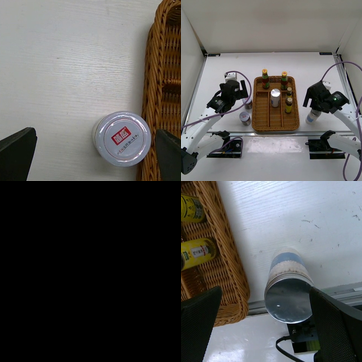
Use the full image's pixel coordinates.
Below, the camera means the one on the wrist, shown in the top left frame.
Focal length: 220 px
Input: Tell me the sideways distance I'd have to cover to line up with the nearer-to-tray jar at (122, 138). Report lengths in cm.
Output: That's 2.7 cm to the right.
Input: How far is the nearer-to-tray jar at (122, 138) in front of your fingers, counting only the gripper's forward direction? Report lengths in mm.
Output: 42 mm from the fingertips.
